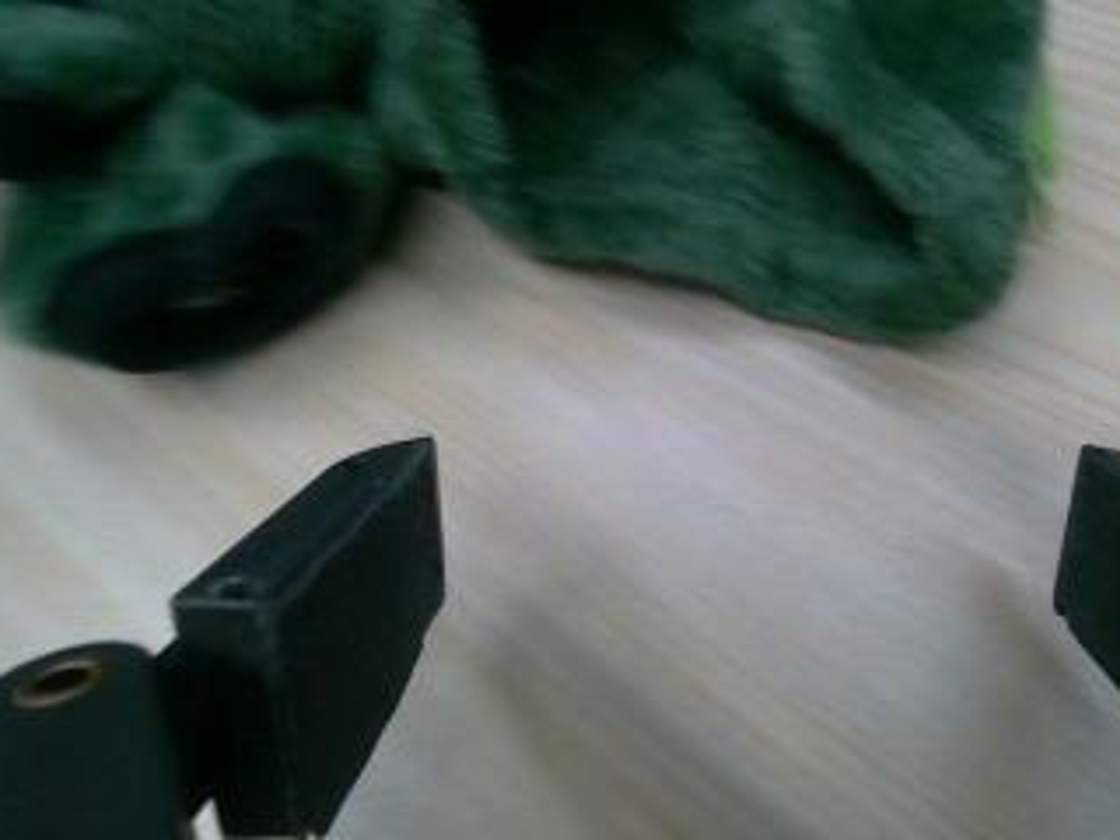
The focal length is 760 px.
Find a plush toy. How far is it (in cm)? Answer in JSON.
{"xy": [764, 148], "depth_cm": 13.6}
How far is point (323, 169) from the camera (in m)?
0.125
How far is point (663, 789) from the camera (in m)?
0.100
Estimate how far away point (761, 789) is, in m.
0.100
